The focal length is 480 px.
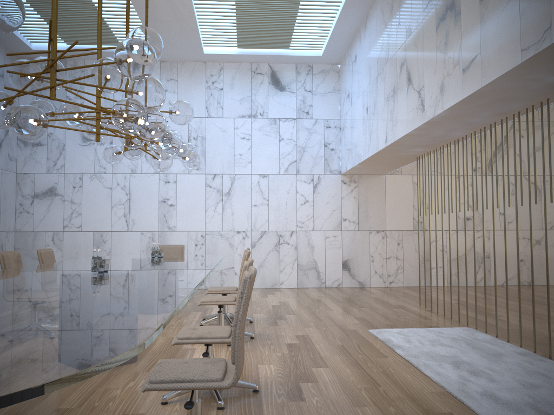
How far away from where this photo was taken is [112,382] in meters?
3.83

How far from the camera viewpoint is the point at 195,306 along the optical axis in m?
7.91

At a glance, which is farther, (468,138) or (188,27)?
(188,27)

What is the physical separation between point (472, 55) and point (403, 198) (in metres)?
6.43

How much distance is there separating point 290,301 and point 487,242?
520cm

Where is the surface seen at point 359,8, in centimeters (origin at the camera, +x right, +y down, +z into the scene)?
(140, -337, 814)

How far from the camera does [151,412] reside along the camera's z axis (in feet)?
10.5

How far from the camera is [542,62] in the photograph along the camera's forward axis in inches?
146

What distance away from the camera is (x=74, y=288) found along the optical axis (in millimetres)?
3105

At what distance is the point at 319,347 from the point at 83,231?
277 inches

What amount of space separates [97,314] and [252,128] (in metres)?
8.81

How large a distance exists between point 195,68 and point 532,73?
796 centimetres

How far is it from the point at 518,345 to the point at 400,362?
5.20 ft

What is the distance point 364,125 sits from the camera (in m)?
8.61

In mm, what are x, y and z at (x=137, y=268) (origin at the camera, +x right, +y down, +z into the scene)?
(-1442, 630, 4968)

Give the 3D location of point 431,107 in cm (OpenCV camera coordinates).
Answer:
(178, -115, 551)

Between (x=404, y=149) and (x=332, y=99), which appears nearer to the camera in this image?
(x=404, y=149)

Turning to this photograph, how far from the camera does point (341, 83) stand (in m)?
10.6

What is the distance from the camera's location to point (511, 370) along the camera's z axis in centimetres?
405

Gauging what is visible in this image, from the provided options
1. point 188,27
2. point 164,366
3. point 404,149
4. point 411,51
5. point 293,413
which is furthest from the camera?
point 188,27

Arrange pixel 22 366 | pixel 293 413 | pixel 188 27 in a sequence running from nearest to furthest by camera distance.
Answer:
1. pixel 22 366
2. pixel 293 413
3. pixel 188 27

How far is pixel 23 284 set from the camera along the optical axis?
3389 millimetres

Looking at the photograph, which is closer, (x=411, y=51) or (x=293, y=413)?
(x=293, y=413)
